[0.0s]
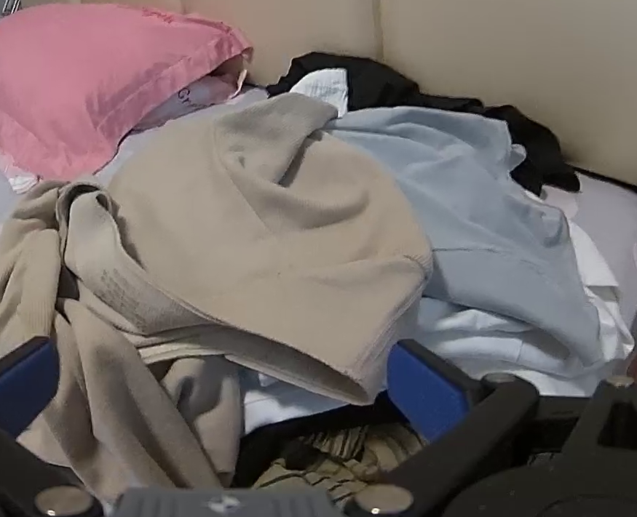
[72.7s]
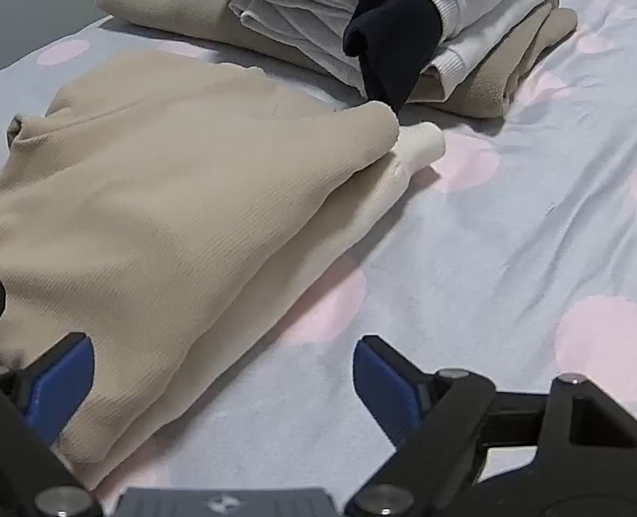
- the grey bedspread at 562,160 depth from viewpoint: 38 cm.
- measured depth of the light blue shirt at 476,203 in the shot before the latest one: 35 cm.
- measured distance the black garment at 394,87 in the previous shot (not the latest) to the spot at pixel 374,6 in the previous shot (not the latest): 13 cm.
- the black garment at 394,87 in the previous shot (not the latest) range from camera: 73 cm.
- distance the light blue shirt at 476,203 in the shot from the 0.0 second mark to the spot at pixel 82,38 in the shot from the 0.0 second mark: 81 cm.
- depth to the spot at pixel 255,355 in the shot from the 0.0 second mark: 27 cm.
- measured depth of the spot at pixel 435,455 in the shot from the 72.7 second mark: 7 cm.
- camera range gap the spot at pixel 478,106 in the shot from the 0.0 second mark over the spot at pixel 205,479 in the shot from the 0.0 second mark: 40 cm.
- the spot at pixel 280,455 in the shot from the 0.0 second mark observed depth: 30 cm.
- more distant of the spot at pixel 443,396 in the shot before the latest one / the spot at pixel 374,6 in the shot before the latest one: The spot at pixel 374,6 in the shot before the latest one.
